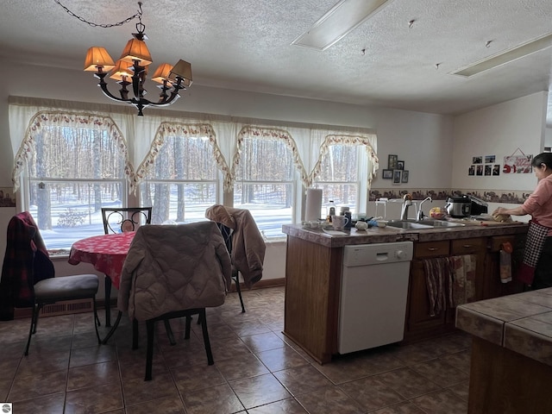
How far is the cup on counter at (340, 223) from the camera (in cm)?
257.8
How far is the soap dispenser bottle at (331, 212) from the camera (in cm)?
282.3
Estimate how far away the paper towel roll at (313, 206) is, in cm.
283.8
